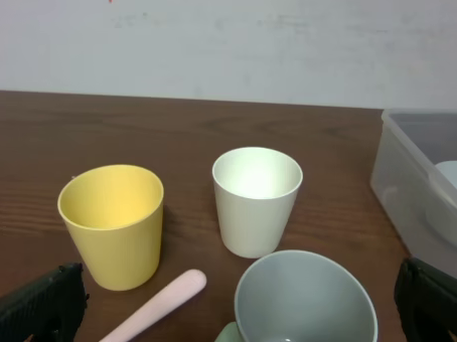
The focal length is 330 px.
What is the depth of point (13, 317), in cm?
6.6
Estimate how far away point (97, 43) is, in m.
0.55
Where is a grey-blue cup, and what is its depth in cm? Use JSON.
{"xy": [302, 301], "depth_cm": 21.9}
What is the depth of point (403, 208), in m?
0.33
